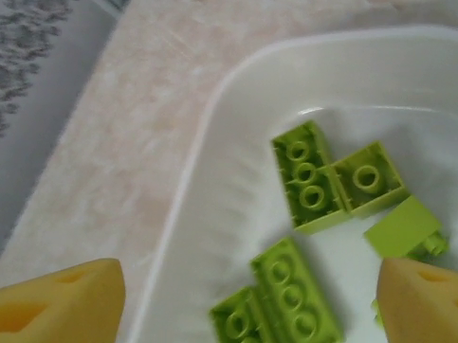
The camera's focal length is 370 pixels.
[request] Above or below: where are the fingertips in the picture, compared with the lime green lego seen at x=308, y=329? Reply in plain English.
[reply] In the picture, the fingertips are above the lime green lego seen at x=308, y=329.
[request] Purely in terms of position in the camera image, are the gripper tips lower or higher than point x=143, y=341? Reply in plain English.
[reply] In the camera image, the gripper tips appear higher than point x=143, y=341.
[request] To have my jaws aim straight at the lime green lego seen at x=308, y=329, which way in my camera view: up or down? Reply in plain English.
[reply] It's down.
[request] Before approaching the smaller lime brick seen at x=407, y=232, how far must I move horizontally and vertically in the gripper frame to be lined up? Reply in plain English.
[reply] Move 7.4 cm to the right and 4.4 cm down.
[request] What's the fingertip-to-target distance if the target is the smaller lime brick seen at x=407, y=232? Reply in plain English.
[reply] Something like 11.0 cm.
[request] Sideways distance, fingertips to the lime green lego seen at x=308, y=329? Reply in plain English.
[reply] Best guess: 3.2 cm to the right.
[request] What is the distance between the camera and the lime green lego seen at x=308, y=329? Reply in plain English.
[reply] Maybe 20.0 cm.
